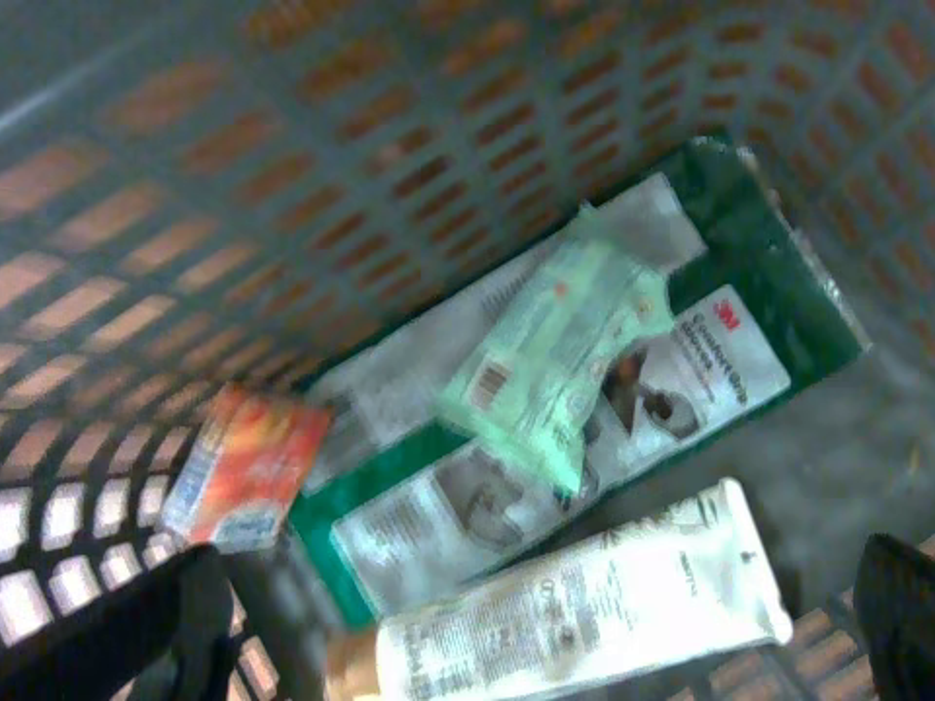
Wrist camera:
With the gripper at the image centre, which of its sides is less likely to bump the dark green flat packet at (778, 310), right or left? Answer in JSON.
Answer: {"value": "left"}
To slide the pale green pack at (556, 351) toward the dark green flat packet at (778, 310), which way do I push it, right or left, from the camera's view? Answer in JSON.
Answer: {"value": "right"}
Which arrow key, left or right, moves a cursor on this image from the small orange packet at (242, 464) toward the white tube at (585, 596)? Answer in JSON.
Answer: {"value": "right"}
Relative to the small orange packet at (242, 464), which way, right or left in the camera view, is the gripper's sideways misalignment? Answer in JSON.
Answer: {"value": "right"}
